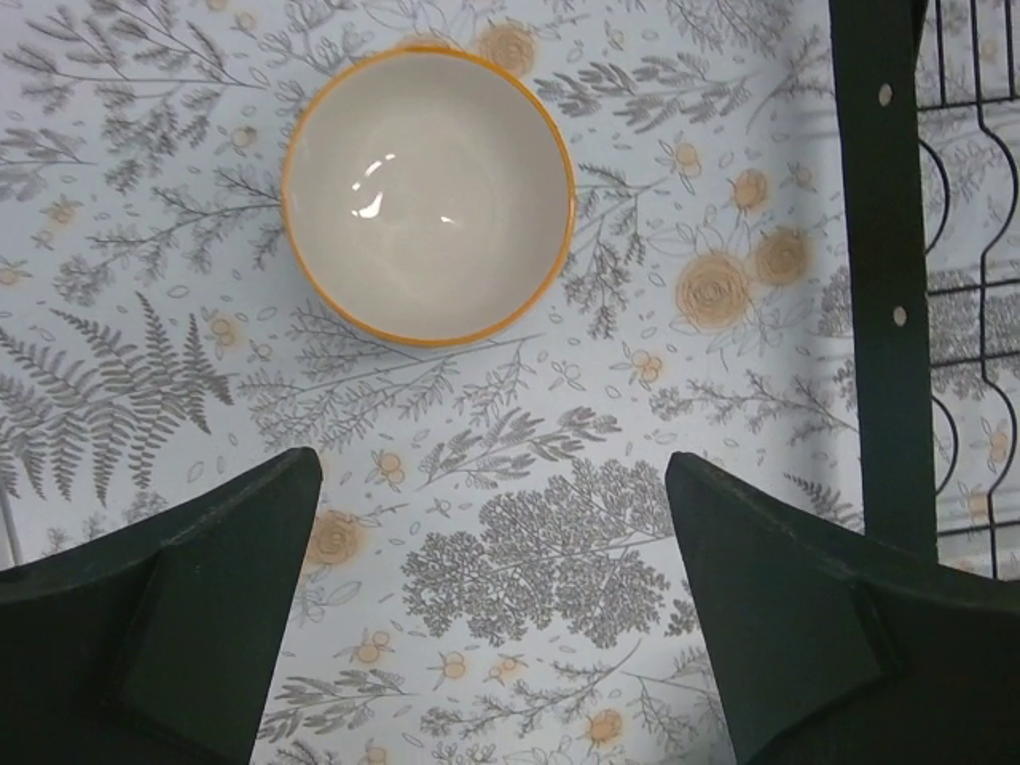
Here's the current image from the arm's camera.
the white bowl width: 11.1 cm
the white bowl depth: 28.2 cm
